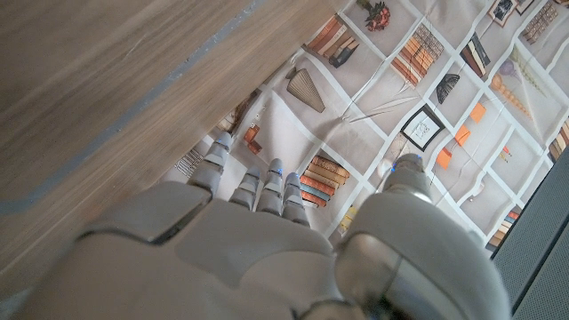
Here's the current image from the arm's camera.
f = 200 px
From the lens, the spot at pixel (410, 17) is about 60.7cm away.
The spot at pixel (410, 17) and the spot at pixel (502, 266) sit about 134.5cm from each other.
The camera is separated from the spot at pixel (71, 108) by 17.2cm.
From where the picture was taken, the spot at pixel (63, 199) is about 25.4cm away.
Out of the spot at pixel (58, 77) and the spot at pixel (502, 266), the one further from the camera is the spot at pixel (502, 266).
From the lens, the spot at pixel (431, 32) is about 61.4cm away.
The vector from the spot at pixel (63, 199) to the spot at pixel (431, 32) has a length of 92.2cm.
